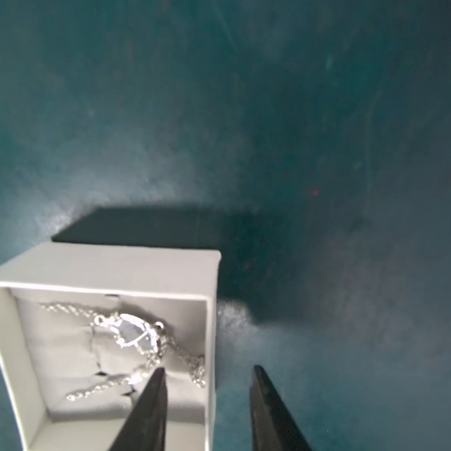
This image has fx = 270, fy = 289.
- 2 centimetres forward along the gripper axis — would that still leave it short of the box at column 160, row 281? Answer yes or no.
= No
- Tell me how to nudge the arm so it's aiming right at the box. Report lengths in cm. Leave out the unit. Positive means right and down.
= (-1.4, -3.6)
